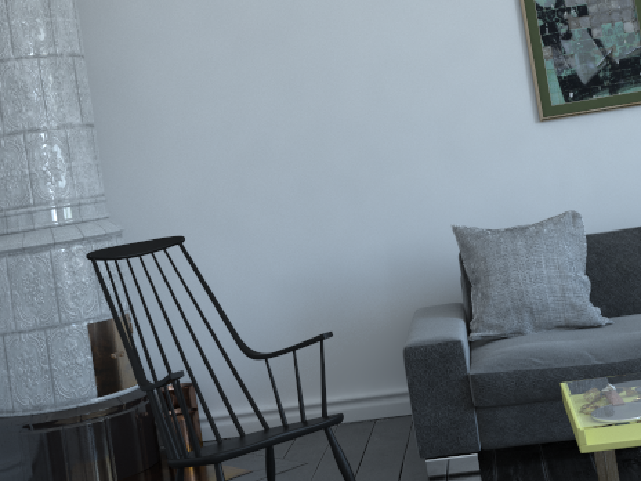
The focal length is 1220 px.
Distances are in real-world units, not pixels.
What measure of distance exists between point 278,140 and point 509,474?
1967mm

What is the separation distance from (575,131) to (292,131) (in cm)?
128

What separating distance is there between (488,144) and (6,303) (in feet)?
7.27

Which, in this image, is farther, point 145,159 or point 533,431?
point 145,159

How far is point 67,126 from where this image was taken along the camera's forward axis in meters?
5.22

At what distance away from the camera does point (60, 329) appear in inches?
202

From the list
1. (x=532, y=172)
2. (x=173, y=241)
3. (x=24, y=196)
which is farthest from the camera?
(x=532, y=172)

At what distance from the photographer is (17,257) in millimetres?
5103

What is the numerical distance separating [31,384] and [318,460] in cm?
123

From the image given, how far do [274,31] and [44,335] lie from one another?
171 cm

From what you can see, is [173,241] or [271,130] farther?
[271,130]

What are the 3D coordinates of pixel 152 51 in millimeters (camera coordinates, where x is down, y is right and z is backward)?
(-886, -790, -5654)

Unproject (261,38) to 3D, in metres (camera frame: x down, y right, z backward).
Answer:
(-0.94, -0.27, -5.59)

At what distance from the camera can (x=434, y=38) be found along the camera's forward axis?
5.49m

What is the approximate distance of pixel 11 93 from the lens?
201 inches

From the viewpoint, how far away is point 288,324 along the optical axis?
18.6 feet

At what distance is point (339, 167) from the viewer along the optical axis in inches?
220

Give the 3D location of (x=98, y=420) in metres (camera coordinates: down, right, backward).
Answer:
(0.74, -0.92, -5.17)

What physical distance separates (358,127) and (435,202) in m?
0.49

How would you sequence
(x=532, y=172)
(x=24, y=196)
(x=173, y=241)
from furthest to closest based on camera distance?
1. (x=532, y=172)
2. (x=24, y=196)
3. (x=173, y=241)

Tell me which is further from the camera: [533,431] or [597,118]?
[597,118]

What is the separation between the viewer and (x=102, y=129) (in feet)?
18.7

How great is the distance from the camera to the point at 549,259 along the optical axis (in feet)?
16.0
